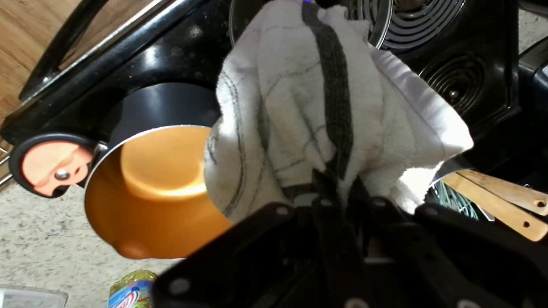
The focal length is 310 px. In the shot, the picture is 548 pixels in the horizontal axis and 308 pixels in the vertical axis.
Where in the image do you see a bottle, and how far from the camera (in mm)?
(132, 292), 680 mm

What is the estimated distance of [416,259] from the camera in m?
0.088

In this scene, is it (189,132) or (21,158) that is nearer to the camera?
(21,158)

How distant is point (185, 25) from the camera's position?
0.405 meters

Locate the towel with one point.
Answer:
(291, 93)

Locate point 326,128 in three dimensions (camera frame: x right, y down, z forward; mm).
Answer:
(23, -12, 144)

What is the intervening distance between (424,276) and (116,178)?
1.628 feet

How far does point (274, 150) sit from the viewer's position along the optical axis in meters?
0.157

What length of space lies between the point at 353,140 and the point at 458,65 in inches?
21.12

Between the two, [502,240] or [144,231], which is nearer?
[502,240]

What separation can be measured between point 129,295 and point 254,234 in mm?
705

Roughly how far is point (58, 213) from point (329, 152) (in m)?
0.601

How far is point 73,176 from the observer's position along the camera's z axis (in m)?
0.302

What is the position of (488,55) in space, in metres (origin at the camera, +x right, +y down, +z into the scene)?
(0.381, -0.178, 0.566)

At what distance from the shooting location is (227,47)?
1.436 feet

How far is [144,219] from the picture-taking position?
48.8cm

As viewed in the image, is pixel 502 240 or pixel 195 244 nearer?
pixel 502 240

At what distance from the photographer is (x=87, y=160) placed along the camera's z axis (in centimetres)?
29.9

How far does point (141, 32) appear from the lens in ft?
1.293
